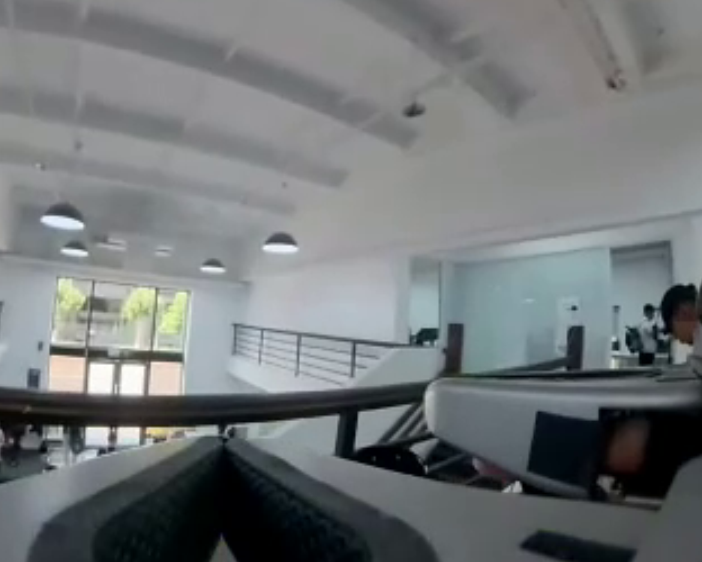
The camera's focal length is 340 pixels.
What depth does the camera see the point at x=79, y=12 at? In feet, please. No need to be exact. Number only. 6
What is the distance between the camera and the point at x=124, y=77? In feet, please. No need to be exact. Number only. 9
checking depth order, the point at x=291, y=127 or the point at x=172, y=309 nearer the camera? point at x=291, y=127
